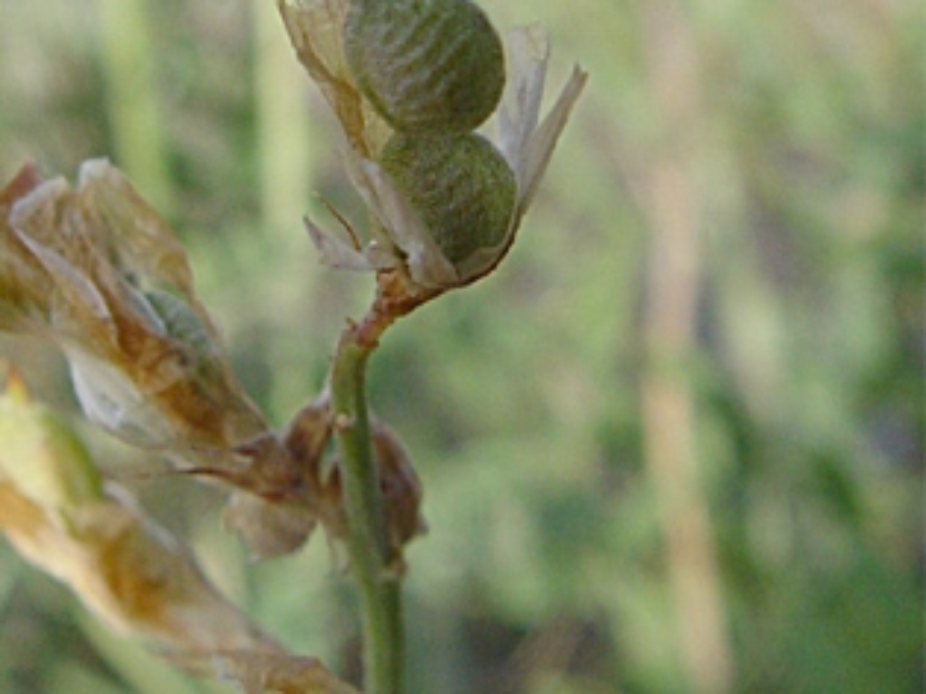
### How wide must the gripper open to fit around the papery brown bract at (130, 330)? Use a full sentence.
The estimated width of the papery brown bract at (130, 330) is 0.004m.

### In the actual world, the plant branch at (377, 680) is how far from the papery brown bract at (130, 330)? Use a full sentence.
The segment joining the plant branch at (377, 680) and the papery brown bract at (130, 330) has a length of 0.013m.

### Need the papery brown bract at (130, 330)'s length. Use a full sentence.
Tip to tip, the papery brown bract at (130, 330) measures about 0.013m.

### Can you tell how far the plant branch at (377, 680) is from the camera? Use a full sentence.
The camera sees the plant branch at (377, 680) at a depth of 0.084m.

